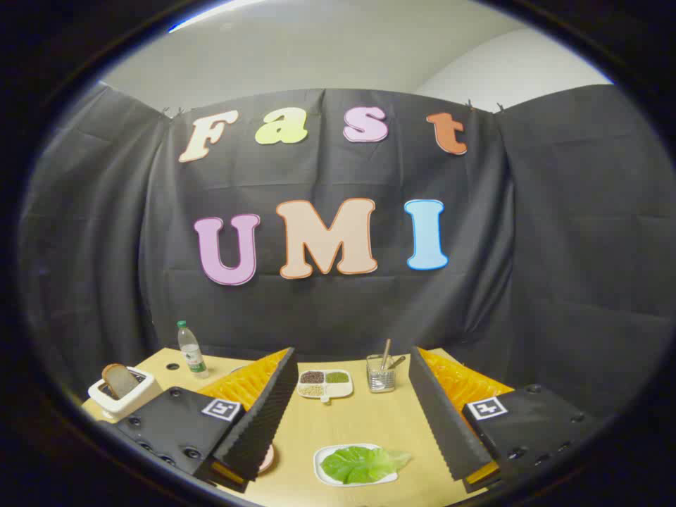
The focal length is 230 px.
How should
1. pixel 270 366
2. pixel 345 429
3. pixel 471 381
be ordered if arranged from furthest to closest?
pixel 345 429 > pixel 270 366 > pixel 471 381

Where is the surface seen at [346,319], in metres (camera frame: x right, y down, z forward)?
(0.030, 0.290, 0.856)

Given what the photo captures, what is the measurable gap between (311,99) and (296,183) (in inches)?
19.54

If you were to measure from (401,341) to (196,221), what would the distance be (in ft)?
3.355

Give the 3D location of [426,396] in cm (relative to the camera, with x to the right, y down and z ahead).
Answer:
(4.4, 8.6, 9.2)

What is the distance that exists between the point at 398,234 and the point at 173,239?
3.165 ft

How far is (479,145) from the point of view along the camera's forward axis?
82.7 centimetres

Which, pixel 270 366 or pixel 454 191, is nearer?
pixel 270 366

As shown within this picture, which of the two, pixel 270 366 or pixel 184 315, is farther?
pixel 184 315

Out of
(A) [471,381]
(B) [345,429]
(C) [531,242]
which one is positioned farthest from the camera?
(C) [531,242]

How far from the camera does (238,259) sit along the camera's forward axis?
853 mm

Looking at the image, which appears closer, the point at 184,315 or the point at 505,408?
the point at 505,408

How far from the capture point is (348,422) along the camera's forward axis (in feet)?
1.363

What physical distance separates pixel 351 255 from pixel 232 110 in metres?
1.002

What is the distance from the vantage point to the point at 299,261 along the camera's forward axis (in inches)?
33.33

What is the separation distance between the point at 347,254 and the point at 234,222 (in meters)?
0.470

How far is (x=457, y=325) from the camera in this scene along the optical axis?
837 mm

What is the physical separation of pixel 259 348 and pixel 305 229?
23.87 inches

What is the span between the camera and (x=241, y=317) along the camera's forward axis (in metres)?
0.875

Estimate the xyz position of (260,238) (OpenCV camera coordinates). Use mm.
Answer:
(-295, -67, 847)

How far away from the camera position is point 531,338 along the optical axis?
0.659 meters

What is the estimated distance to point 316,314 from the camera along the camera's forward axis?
0.864 meters

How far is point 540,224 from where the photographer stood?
675 millimetres
